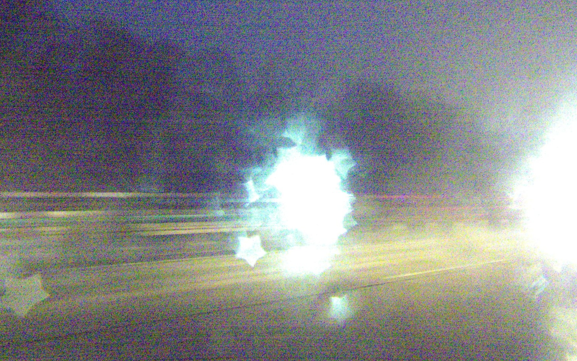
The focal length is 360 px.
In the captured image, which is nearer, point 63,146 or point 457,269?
point 457,269

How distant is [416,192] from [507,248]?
311 inches

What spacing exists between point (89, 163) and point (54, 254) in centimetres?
2096

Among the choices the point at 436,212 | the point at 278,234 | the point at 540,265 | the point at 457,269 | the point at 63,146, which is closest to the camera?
the point at 457,269

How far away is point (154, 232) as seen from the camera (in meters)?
9.26

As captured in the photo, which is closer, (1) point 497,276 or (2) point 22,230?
(1) point 497,276

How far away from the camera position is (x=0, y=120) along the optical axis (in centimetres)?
3108

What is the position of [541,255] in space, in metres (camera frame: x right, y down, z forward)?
(6.29, 1.78, 8.96)

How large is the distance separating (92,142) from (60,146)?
12.0 feet

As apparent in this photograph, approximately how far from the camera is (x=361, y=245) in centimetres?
1017

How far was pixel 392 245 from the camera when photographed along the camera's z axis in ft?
34.5

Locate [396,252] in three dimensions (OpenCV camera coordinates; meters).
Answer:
(2.70, 1.74, 9.03)

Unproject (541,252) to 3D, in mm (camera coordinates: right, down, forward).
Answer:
(6395, 1740, 9125)

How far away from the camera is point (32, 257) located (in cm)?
775

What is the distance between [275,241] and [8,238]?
252 inches

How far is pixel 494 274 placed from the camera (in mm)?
6637

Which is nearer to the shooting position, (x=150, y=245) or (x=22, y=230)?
(x=22, y=230)

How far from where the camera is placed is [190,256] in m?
8.28

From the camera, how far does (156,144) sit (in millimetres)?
24245

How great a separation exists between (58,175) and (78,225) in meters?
19.3

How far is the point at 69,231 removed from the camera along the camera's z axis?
327 inches

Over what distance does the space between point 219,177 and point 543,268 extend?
29231 millimetres

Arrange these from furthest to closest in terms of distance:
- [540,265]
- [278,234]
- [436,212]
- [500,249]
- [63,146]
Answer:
[63,146]
[436,212]
[278,234]
[500,249]
[540,265]
